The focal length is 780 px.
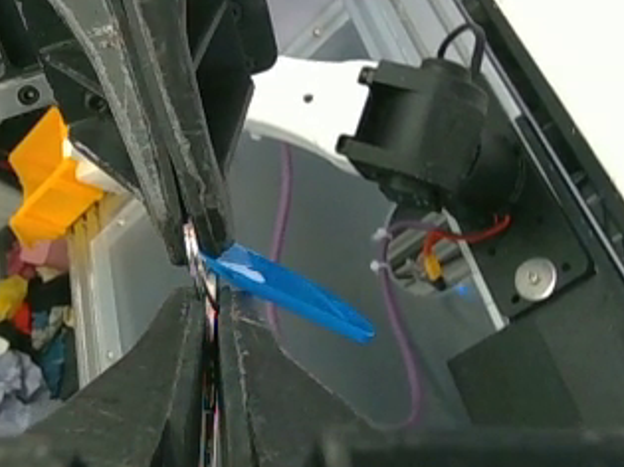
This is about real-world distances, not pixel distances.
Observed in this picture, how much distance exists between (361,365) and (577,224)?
20.0cm

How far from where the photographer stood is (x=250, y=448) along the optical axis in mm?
76

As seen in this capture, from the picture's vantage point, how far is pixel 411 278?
616 mm

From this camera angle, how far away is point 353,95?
49.5 centimetres

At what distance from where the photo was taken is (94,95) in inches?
7.50

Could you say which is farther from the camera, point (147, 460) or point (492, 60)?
point (492, 60)

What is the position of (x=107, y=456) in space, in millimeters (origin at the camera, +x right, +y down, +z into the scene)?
(-19, 20, 70)

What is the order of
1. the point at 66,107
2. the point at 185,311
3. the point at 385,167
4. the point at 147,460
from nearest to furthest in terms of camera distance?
the point at 147,460 < the point at 185,311 < the point at 66,107 < the point at 385,167

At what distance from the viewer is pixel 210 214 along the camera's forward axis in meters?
0.140

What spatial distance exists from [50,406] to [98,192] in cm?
153.1

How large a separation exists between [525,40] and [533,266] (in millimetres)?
184

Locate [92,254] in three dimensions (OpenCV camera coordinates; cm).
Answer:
(-28.0, 2.6, 97.0)

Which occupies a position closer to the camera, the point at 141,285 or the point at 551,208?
the point at 551,208

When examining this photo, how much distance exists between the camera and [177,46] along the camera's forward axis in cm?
14.6

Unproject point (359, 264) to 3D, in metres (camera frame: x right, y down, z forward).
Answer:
(0.038, 0.025, 0.666)

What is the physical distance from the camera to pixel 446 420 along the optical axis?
56.7 cm

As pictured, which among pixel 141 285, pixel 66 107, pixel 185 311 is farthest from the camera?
pixel 141 285

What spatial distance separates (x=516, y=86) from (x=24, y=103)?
478mm

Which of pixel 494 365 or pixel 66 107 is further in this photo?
pixel 494 365

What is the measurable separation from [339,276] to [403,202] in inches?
6.51

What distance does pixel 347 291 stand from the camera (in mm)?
665

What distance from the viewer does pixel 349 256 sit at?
67.5cm

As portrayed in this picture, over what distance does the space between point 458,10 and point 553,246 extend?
23.6cm
